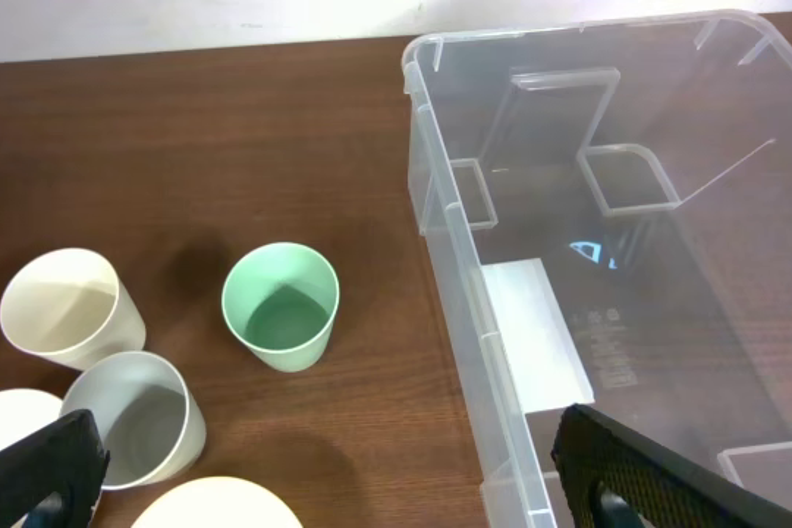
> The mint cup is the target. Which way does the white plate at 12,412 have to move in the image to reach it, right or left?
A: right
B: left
A: right
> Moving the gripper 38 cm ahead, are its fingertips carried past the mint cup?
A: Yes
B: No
A: Yes
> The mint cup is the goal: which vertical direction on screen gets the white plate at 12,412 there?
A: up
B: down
A: up
